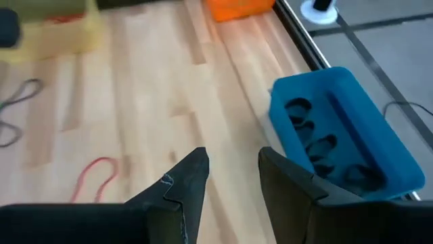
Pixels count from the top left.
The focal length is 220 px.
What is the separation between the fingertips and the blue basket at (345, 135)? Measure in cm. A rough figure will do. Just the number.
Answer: 30
